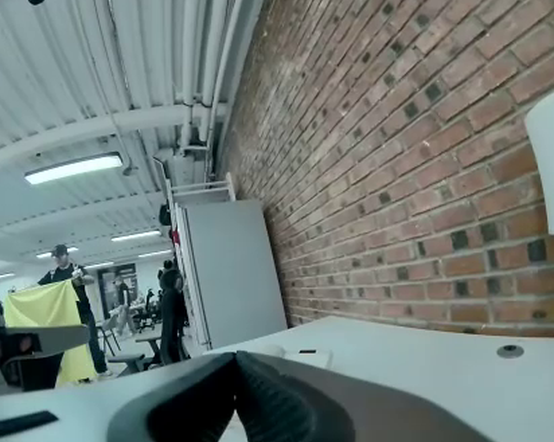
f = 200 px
Now find how far the point at [253, 277] is from the point at [266, 219]. Report lengths in m. Answer in JSON.
Answer:
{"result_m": 0.44}
Could you estimate how far the point at [176, 83] is from the camera in m? Answer in JSON.
Answer:
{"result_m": 1.64}
How far away from the viewer does the point at [336, 96] sit in m? Answer in JSON.
Answer:
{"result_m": 0.71}
Compared with the point at [214, 190], is the point at [295, 250] closer to the camera? Answer in JSON.
Answer:
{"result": true}
In three-dimensional space, how far apart are the point at [128, 188] and the point at [214, 190] in m? Answer in JSON.
Answer:
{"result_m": 2.19}
What is the distance between the camera and the point at [253, 277] in m? Answer in JSON.
Answer:
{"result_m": 1.14}
The point at [266, 219] and the point at [128, 188]: which is further from the camera? Answer in JSON.
Answer:
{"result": "point at [128, 188]"}
